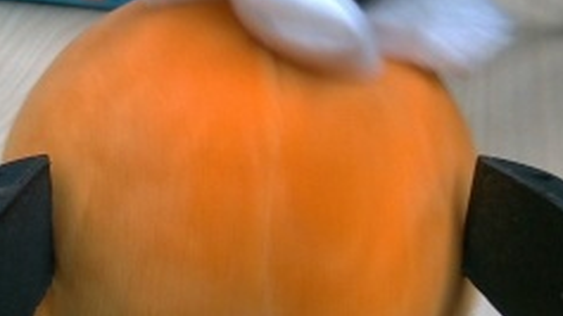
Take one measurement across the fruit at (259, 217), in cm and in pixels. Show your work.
Real size ≈ 7.2 cm
Edges: (55, 217), (464, 217)
Size in pixels = 464 - 55 = 409 px
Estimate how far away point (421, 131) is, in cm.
9.8
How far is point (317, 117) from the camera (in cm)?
9.1
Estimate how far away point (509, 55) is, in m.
0.256
